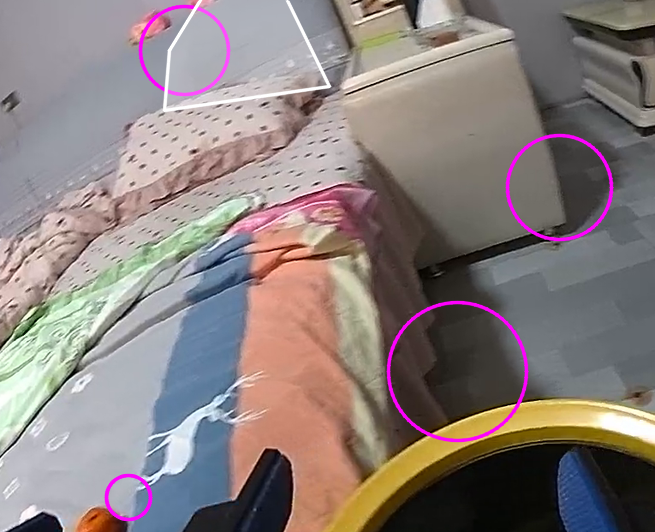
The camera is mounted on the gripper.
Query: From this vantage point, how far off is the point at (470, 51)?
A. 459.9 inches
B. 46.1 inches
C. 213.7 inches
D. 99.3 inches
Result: B.
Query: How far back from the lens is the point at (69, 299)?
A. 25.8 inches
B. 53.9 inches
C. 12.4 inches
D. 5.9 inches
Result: B.
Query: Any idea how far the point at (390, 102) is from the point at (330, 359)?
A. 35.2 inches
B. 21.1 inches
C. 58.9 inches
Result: A.
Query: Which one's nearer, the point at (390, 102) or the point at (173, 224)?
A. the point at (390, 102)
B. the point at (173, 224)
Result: A.
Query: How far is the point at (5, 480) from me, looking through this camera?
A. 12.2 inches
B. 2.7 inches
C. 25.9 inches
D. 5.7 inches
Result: C.
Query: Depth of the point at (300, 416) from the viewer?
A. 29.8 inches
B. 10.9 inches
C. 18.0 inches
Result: C.
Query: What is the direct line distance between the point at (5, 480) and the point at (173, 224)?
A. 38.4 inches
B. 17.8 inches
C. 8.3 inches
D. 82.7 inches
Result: A.
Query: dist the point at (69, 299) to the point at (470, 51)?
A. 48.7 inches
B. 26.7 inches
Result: A.
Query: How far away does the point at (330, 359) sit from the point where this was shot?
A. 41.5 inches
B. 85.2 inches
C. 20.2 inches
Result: C.
